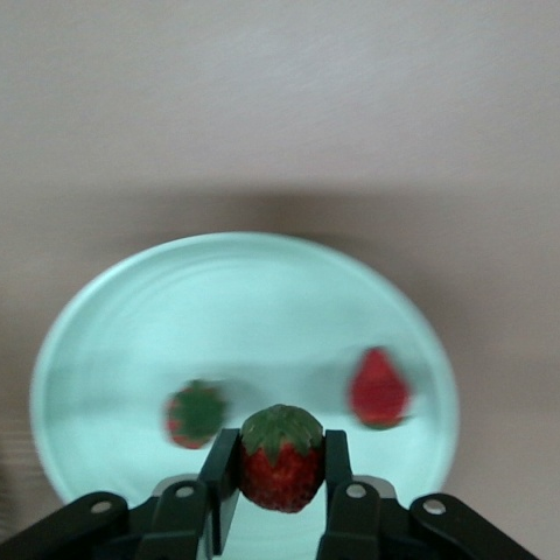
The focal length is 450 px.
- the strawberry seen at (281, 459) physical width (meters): 0.026
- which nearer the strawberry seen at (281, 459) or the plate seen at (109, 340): strawberry
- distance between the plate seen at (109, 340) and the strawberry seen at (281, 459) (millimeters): 120
